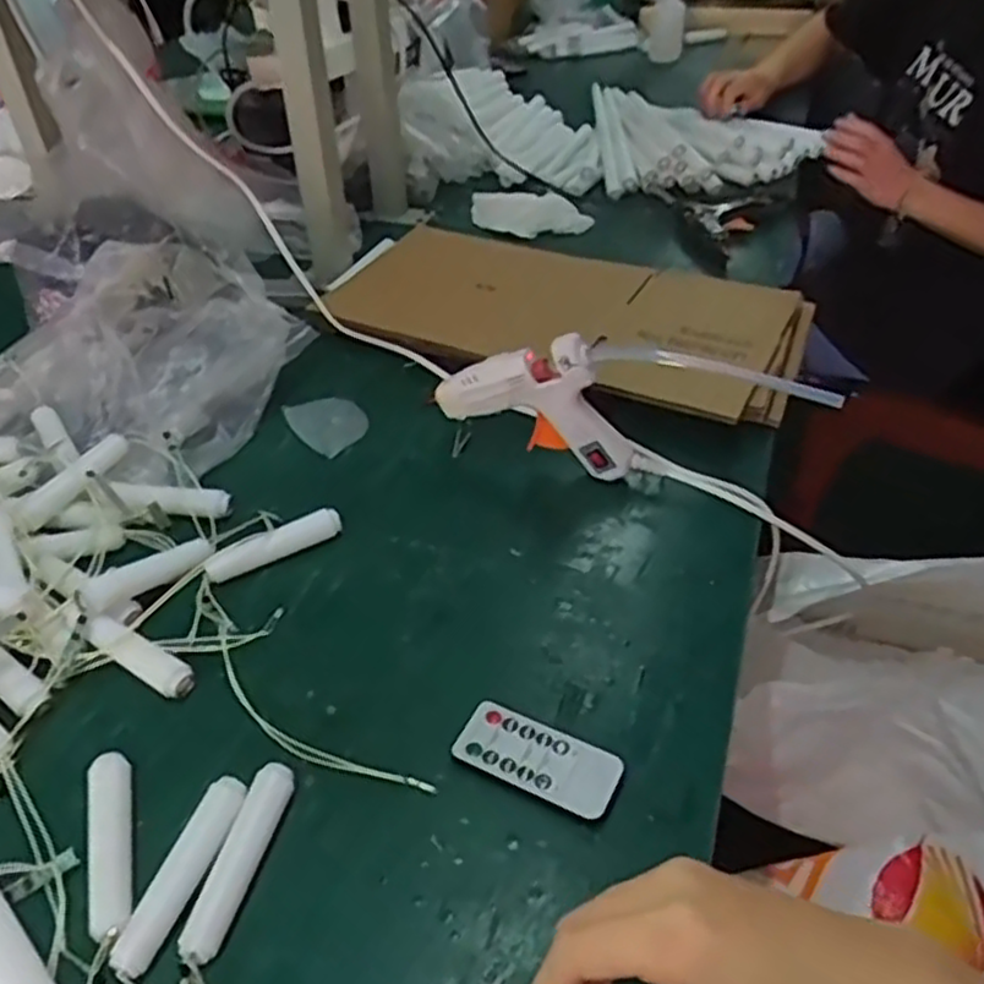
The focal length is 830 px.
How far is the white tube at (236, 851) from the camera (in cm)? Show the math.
Opposite edges: (283, 764), (189, 964)
Actual span parallel to the image plane ≈ 10.3 cm
Span in pixels = √((283 − 189)² + (964 − 764)²) = 221 px
Depth = focal length × actual span ÷ span in pixels = 830 × 10.3 ÷ 221 = 38.7 cm
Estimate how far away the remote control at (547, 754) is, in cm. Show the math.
Opposite edges: (466, 724), (614, 794)
Actual span parallel to the image plane ≈ 8.4 cm
Span in pixels = √((614 − 466)² + (794 − 724)²) = 164 px
Depth = focal length × actual span ÷ span in pixels = 830 × 8.4 ÷ 164 = 42.5 cm
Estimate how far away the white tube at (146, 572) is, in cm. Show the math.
Opposite edges: (80, 605), (211, 544)
Actual span parallel to the image plane ≈ 8.9 cm
Span in pixels = √((211 − 80)² + (605 − 544)²) = 145 px
Depth = focal length × actual span ÷ span in pixels = 830 × 8.9 ÷ 145 = 50.9 cm
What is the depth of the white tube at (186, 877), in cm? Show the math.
Opposite edges: (237, 779), (119, 975)
Actual span parallel to the image plane ≈ 10.5 cm
Span in pixels = √((237 − 119)² + (975 − 779)²) = 229 px
Depth = focal length × actual span ÷ span in pixels = 830 × 10.5 ÷ 229 = 38.1 cm
